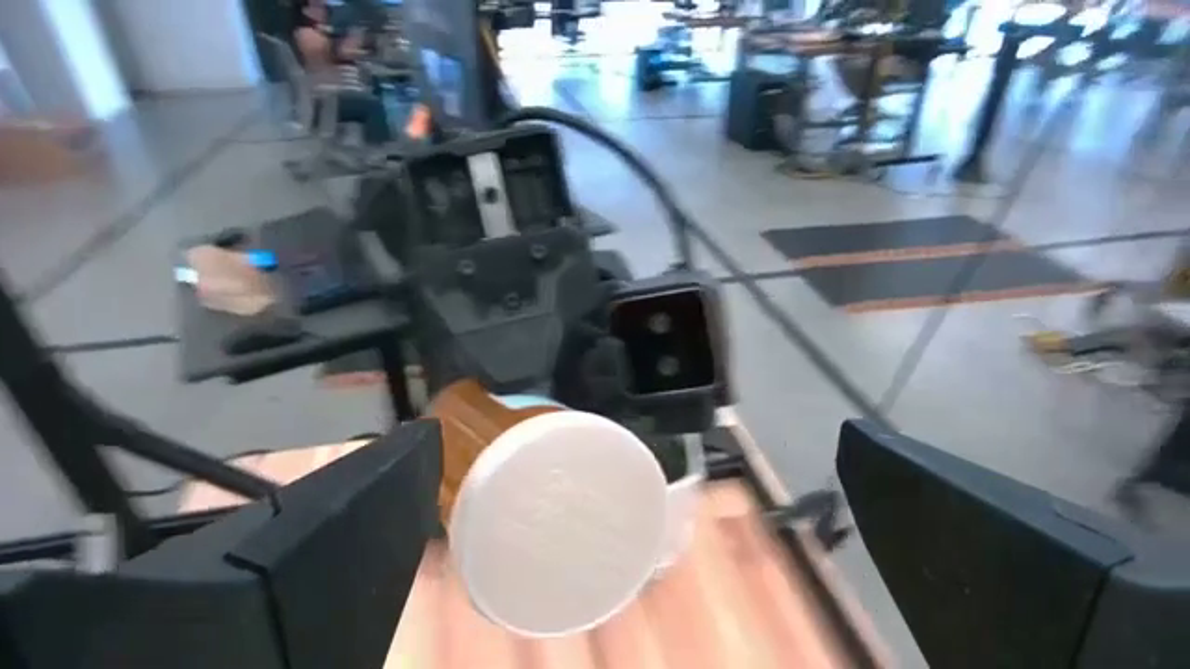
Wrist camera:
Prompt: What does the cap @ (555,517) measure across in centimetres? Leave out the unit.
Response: 4.4

